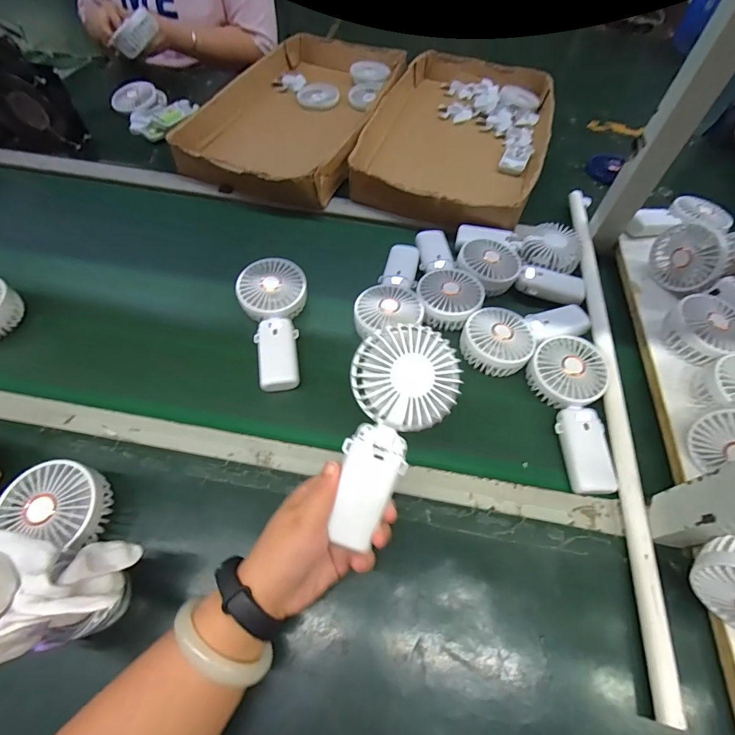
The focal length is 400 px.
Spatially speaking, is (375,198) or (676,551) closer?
(676,551)

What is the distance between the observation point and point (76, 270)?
0.924 metres

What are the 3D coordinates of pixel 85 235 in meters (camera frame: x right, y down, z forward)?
(-0.673, -0.314, 0.957)

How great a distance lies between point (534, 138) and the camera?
0.792 m

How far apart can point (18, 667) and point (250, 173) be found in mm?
639

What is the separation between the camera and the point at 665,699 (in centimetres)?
32.4

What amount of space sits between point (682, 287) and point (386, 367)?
1.580ft

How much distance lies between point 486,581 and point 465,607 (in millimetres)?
31

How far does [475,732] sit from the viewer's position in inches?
12.79

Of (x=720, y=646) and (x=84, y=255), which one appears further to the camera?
(x=84, y=255)

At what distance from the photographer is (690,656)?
1.169ft

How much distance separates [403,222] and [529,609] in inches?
22.36

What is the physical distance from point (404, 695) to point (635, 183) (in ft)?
2.115

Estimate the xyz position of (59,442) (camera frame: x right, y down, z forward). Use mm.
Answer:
(-328, 80, 428)

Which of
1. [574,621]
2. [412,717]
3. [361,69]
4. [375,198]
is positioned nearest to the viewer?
[412,717]

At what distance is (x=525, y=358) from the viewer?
1.580 ft

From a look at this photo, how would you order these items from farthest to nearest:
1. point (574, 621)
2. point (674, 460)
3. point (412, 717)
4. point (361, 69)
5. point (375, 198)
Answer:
point (361, 69) > point (375, 198) > point (674, 460) > point (574, 621) > point (412, 717)

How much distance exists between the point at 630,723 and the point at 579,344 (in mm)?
361

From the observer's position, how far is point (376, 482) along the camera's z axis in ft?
1.033

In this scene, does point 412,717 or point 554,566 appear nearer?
point 412,717

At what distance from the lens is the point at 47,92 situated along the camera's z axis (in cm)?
65.9

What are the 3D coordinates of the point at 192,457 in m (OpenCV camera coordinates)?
(-0.187, 0.096, 0.429)

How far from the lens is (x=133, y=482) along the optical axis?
410mm
